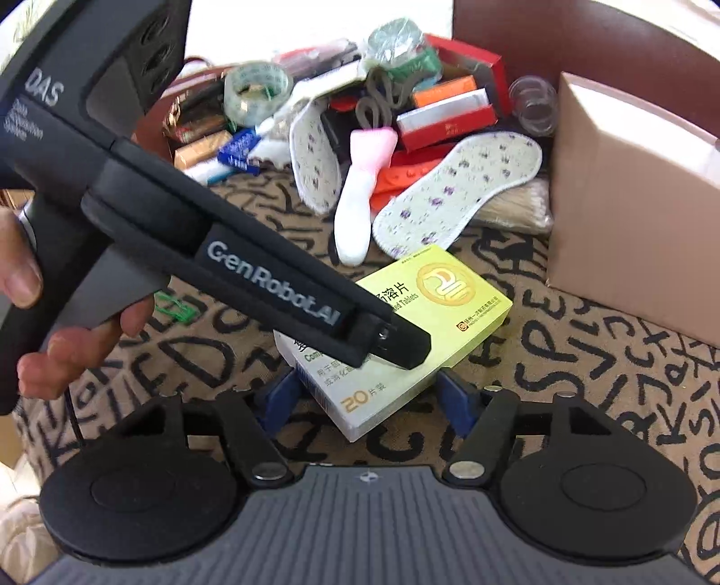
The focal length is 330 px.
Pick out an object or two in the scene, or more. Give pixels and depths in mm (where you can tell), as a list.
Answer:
- tape roll (257, 92)
- green clip (173, 306): 211 mm

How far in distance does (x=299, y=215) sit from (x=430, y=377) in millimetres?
202

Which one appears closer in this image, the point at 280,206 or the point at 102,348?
the point at 102,348

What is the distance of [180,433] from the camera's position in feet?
0.211

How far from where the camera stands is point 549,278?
21.2cm

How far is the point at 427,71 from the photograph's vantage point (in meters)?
0.293

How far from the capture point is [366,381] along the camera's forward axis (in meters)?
0.131

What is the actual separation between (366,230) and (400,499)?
0.662ft

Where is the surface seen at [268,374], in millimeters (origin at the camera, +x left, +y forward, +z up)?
(55, 174, -45)

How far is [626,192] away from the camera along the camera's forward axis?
0.470ft

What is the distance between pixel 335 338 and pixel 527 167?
0.896ft

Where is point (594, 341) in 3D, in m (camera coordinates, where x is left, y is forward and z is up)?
(-0.143, 0.178, -0.032)

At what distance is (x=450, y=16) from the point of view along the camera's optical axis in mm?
349

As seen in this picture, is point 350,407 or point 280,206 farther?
point 280,206

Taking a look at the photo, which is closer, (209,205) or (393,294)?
(209,205)

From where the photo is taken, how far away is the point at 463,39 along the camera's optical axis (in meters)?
0.358

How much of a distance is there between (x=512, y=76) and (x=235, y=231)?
46.5 centimetres

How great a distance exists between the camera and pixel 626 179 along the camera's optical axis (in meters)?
0.138
